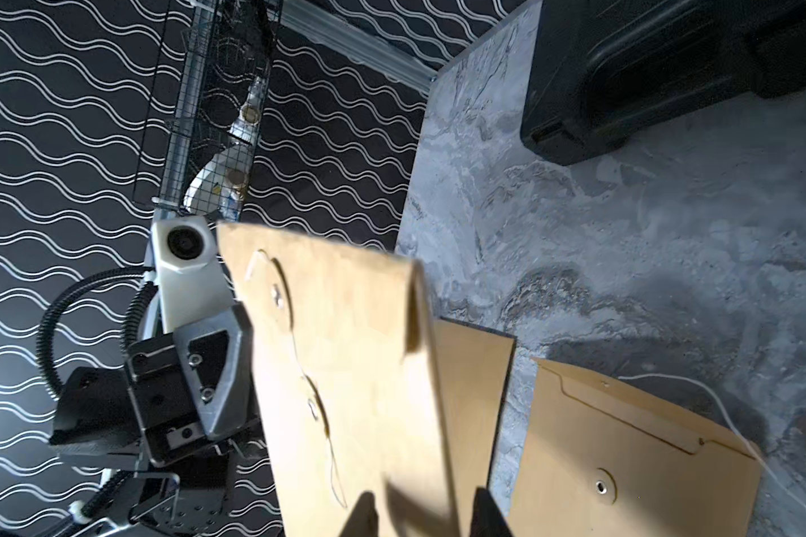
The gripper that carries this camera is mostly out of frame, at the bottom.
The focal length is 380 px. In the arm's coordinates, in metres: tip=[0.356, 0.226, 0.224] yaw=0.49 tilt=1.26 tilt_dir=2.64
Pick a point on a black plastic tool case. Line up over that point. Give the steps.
Black plastic tool case: pixel (655, 39)
Going straight down, the gripper lands at: (427, 513)
Error right in the picture ≈ 0.035 m
Error up in the picture ≈ 0.261 m
Picture right, in the arm's axes = (cos(yaw), sin(yaw)) = (cos(0.49), sin(0.49)) = (0.882, 0.471)
Picture up, in the arm's axes = (-sin(yaw), cos(yaw)) = (-0.471, 0.882)
Move = error right × picture right + error up × picture up = 0.035 × (0.882, 0.471) + 0.261 × (-0.471, 0.882) = (-0.092, 0.247) m
New position = tip + move = (0.356, 0.226) + (-0.092, 0.247) = (0.264, 0.473) m
Length of the move = √((-0.092)² + 0.247²) = 0.264 m
Lined up before moving (within 0.02 m)? 0.264 ≥ 0.02, so no
